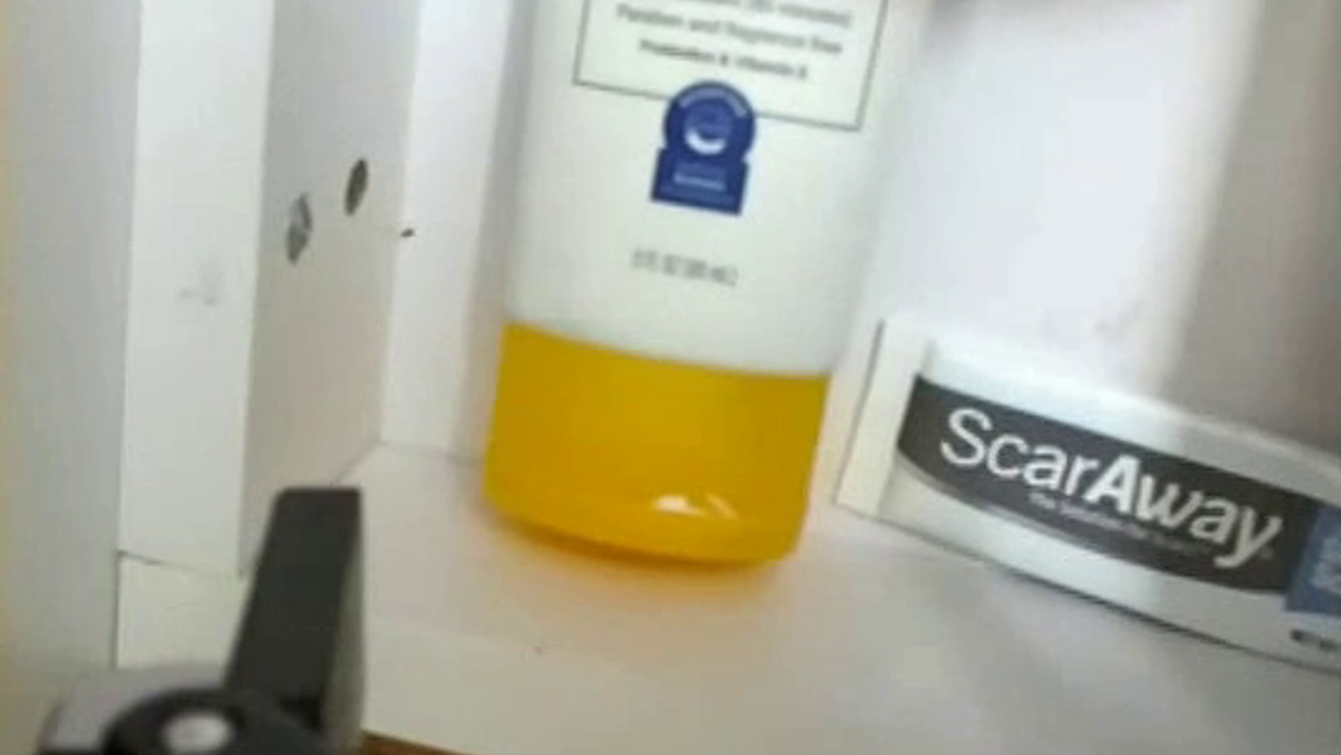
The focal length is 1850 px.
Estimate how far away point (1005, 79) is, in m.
0.236
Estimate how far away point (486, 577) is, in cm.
24.7
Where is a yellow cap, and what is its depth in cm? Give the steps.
Position in the image: (647, 454)
Edge pixels: (491, 425), (808, 478)
Apparent size = √((808 - 491)² + (478 - 425)²) = 321 px
Actual size ≈ 4.3 cm
Distance from the camera = focal length · actual size / apparent size = 1850 · 4.3 / 321 = 24.8 cm
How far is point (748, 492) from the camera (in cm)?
24.4
